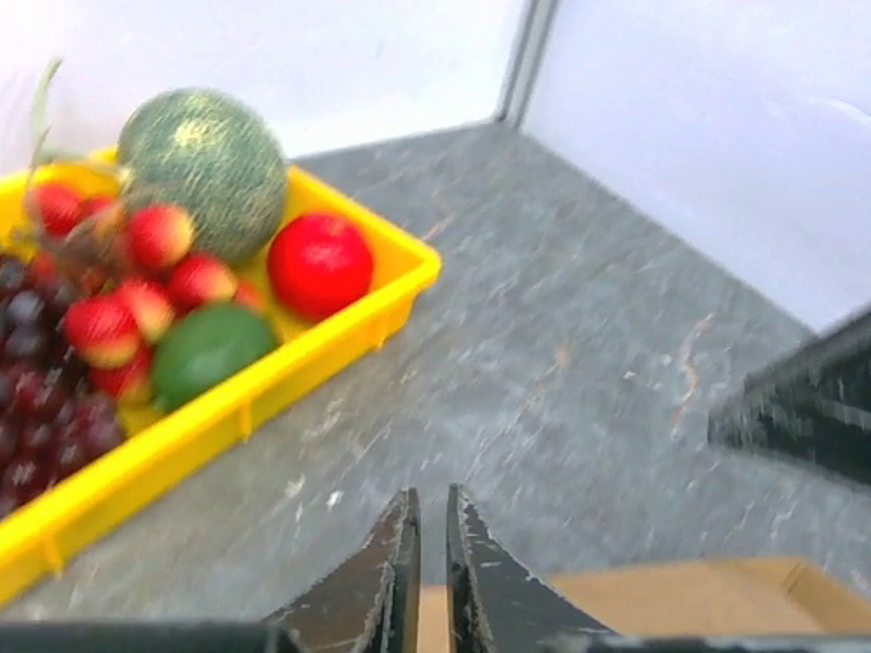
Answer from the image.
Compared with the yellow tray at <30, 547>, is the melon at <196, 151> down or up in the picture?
up
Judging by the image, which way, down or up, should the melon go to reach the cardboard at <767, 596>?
down
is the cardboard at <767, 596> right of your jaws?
yes
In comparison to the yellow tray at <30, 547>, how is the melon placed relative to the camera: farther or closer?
farther
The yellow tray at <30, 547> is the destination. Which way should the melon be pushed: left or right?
left
